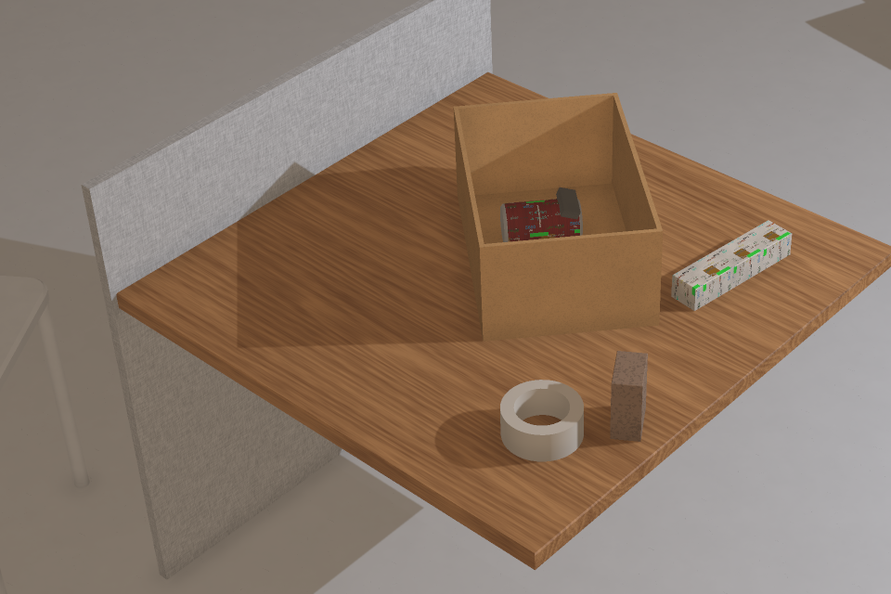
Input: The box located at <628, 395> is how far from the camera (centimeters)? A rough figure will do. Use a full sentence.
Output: Along the camera's viewing axis, the box located at <628, 395> is 235cm out.
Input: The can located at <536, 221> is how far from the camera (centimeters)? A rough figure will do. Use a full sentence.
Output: Along the camera's viewing axis, the can located at <536, 221> is 272cm out.
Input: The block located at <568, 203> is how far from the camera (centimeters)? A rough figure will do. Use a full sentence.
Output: Along the camera's viewing axis, the block located at <568, 203> is 272cm out.
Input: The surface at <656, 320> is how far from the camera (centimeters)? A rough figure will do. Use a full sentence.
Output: Along the camera's viewing axis, the surface at <656, 320> is 259cm out.
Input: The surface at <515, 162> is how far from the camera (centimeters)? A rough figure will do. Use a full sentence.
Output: Along the camera's viewing axis, the surface at <515, 162> is 285cm out.
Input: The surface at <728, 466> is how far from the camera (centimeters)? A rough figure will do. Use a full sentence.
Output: Along the camera's viewing axis, the surface at <728, 466> is 326cm out.
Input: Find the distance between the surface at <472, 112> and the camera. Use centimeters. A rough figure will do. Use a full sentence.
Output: By my estimate, the surface at <472, 112> is 278cm from the camera.
